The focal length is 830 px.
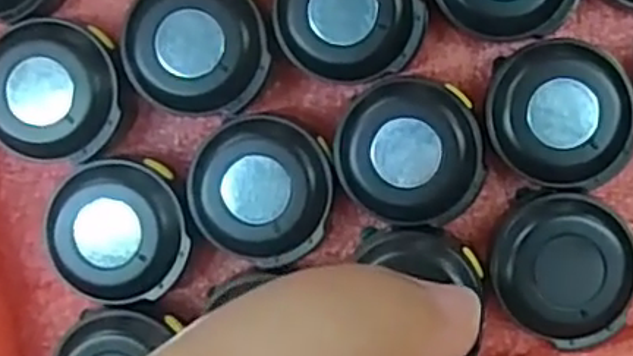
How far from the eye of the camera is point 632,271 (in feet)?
0.53

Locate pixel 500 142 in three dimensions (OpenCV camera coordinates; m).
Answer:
(0.037, -0.007, 0.164)

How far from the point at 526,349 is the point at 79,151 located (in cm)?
10.2

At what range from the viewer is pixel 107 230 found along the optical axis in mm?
177

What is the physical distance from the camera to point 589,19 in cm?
16.8

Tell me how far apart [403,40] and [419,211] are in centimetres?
3.5

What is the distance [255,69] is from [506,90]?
5.1cm

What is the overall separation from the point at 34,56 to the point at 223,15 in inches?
1.56

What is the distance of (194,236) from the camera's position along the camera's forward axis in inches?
6.96

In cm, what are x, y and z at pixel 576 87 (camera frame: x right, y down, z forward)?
(5.2, -1.8, 15.9)

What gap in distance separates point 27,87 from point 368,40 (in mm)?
71

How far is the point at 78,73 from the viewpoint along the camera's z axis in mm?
176

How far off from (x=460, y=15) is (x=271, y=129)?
1.85 inches

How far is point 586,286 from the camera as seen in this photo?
162 millimetres

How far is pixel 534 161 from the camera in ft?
0.54

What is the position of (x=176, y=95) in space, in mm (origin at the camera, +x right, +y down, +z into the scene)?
(-28, -17, 172)

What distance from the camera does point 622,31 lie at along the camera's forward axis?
0.17m

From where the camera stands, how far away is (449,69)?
0.17 meters
